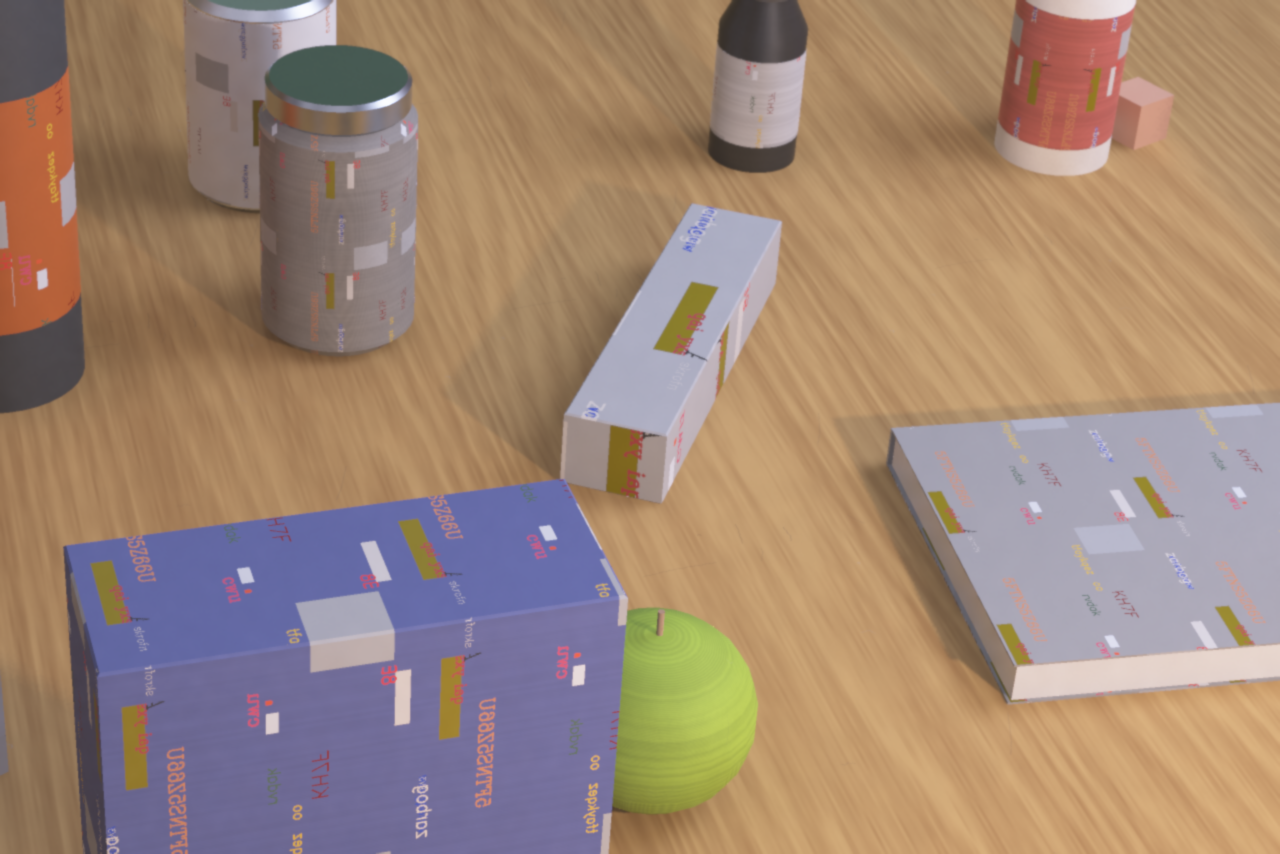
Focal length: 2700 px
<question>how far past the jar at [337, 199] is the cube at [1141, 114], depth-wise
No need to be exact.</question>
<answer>27 cm</answer>
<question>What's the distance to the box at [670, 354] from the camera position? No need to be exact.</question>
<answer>119 cm</answer>
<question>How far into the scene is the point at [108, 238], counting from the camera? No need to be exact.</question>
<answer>132 cm</answer>
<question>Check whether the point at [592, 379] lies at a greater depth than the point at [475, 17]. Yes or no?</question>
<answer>No</answer>
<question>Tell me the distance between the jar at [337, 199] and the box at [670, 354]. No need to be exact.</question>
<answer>16 cm</answer>
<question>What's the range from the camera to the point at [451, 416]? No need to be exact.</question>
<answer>121 cm</answer>
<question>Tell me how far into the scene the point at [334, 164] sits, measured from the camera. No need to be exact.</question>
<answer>118 cm</answer>
